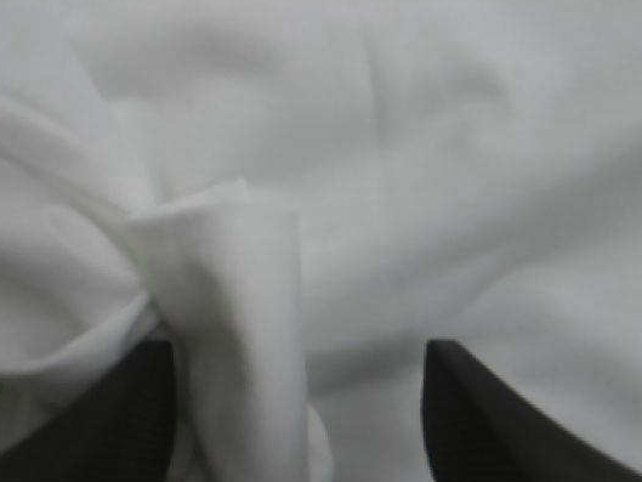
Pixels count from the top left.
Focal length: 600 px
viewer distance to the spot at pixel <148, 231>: 0.129 meters.
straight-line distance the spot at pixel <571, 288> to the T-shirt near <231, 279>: 0.087 meters.
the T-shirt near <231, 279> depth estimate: 0.124 meters.
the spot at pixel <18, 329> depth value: 0.125 meters.
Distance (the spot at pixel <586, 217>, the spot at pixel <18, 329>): 0.136 meters.
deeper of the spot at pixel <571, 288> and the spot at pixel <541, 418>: The spot at pixel <571, 288>.
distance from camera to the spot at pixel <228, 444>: 0.130 meters.
